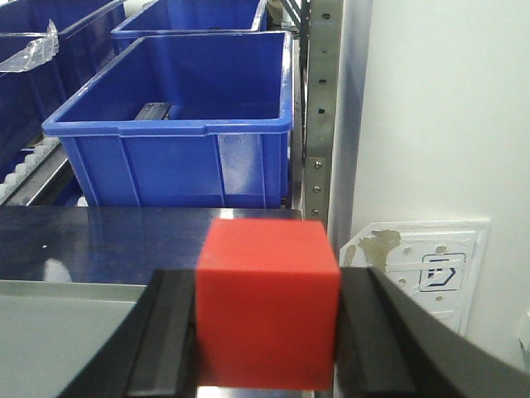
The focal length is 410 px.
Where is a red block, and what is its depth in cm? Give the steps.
Position in the image: (267, 282)
Edge pixels: (196, 301), (336, 306)
Apparent size = √((336 − 196)² + (306 − 301)²) = 140 px
Actual size ≈ 3.2 cm
Depth = focal length × actual size / apparent size = 410 × 3.2 / 140 = 9.4 cm
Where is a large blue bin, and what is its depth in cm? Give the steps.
Position in the image: (218, 155)
Edge pixels: (47, 120), (291, 120)
Apparent size = 291 − 47 = 244 px
Actual size ≈ 34.4 cm
Depth = focal length × actual size / apparent size = 410 × 34.4 / 244 = 57.8 cm
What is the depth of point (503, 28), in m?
0.664
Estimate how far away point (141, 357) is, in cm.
7.9
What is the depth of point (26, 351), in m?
0.389
